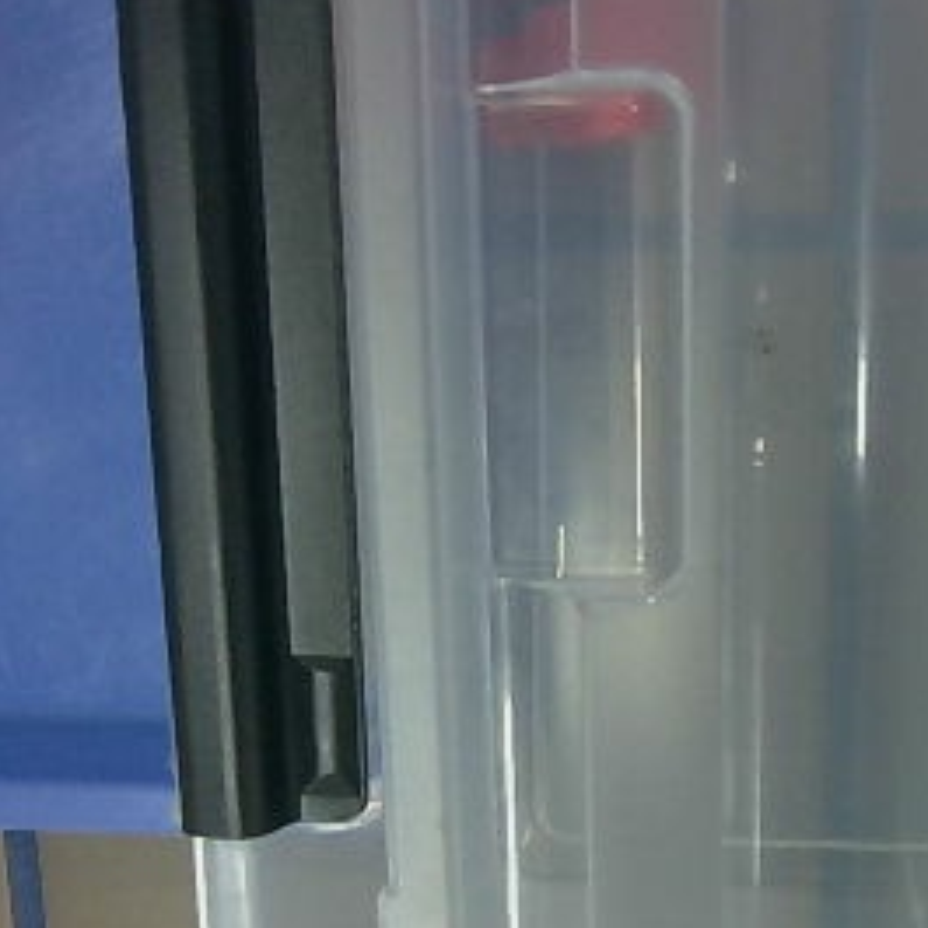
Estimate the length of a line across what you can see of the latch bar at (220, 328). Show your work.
Physical size ~ 3.2 cm
Opposite edges: (145, 332), (344, 322)
Size in pixels = sqrt((344 - 145)**2 + (332 - 322)**2) = 199 px
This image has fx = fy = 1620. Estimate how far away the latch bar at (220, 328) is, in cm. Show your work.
Distance from the camera = focal length * physical size / size in pixels = 1620 * 3.2 / 199 = 26.1 cm
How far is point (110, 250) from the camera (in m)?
0.435
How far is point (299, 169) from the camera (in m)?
0.266
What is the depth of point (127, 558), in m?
0.455
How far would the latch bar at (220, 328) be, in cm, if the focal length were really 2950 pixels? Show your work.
Distance from the camera = focal length * physical size / size in pixels = 2950 * 3.2 / 199 = 47.4 cm
